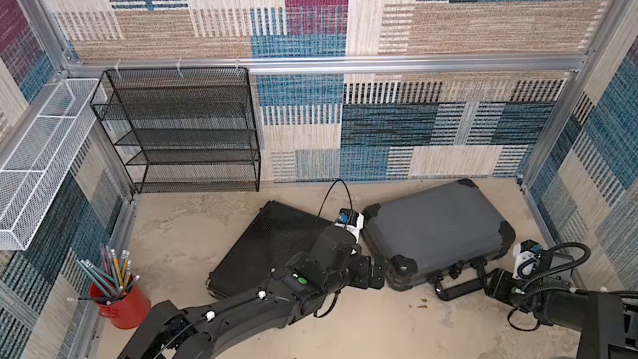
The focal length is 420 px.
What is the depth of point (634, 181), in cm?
84.7
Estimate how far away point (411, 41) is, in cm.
94.0
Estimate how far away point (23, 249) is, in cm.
66.7
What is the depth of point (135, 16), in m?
0.876
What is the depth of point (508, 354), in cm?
90.1
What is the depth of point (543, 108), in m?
1.091
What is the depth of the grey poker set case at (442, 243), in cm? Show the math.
Actual size: about 28.4 cm
Endpoints: (426, 189), (459, 297)
Size in pixels = sqrt((459 - 426)^2 + (297 - 189)^2) = 113 px
Depth = focal length * actual size / size in pixels = 420 * 28.4 / 113 = 105.6 cm
